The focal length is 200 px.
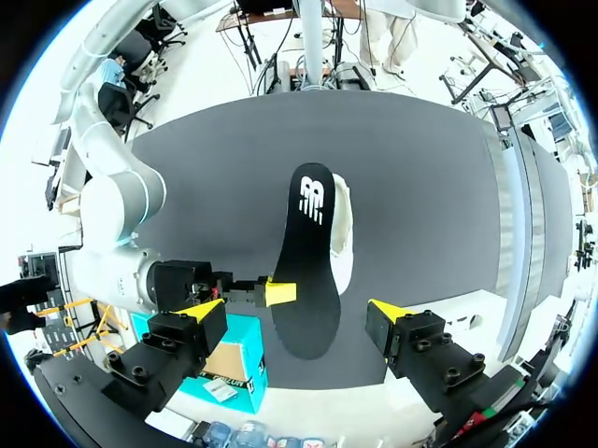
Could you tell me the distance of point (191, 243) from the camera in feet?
1.803

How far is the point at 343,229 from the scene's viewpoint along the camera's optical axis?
42.1 cm

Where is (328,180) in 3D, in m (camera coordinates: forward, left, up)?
(0.241, -0.039, 0.060)

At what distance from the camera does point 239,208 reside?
53.2cm

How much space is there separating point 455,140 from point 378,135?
12.20 inches

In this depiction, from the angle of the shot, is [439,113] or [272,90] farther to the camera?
[272,90]

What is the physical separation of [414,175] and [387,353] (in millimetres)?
550

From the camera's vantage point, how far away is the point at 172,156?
1.843 ft

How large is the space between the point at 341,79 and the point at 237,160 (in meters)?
0.916

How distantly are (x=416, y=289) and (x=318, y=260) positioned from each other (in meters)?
0.429

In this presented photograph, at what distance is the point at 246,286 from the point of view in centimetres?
21.9

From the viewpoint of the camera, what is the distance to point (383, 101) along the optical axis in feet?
1.604

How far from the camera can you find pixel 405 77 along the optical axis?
117.8 cm

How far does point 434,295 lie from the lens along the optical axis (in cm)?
47.2

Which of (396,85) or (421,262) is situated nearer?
(421,262)

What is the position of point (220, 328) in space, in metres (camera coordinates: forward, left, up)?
(0.090, 0.041, -0.053)

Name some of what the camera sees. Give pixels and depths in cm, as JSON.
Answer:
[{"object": "insole", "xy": [312, 252], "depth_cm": 23.3}, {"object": "shoe", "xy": [343, 225], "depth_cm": 42.2}]
